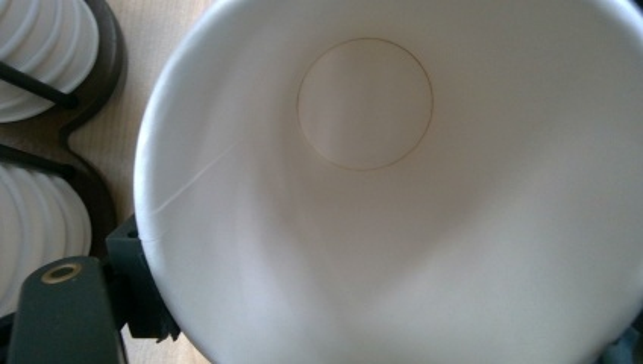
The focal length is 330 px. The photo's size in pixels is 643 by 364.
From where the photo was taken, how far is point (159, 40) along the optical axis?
195mm

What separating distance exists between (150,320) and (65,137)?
0.533 feet

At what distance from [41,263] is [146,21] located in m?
0.14

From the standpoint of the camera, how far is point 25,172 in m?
0.14

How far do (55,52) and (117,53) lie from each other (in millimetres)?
36

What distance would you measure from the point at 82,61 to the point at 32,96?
29mm

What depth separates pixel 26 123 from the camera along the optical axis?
16.7 centimetres

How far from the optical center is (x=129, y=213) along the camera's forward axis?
0.18 meters

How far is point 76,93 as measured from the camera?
0.568 feet

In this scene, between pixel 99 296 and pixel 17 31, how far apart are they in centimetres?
13.7

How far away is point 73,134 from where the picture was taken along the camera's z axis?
18.2cm

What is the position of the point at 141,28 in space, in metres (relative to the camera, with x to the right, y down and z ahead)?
(-0.106, -0.091, 0.194)

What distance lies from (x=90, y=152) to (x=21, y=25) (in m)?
0.07

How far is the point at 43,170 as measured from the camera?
0.491ft

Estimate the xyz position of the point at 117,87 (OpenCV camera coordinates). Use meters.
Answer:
(-0.117, -0.054, 0.188)

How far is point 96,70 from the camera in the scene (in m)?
0.18

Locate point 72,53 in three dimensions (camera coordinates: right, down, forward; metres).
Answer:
(-0.121, -0.062, 0.159)

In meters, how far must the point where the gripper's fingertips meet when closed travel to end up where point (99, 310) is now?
0.08

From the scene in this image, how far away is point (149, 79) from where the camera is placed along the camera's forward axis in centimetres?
19.1
